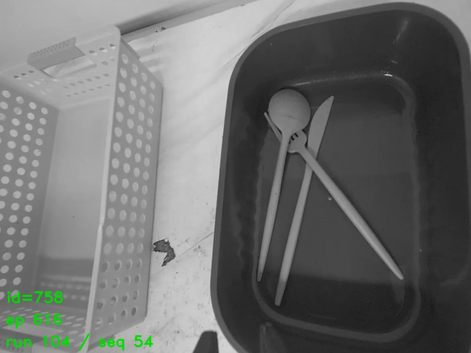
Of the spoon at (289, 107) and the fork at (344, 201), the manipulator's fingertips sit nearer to the fork.
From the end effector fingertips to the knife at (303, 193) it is 16.8 cm.
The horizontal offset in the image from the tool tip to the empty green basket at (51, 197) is 25.6 cm to the left.
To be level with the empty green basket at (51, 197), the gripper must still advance 27.1 cm.
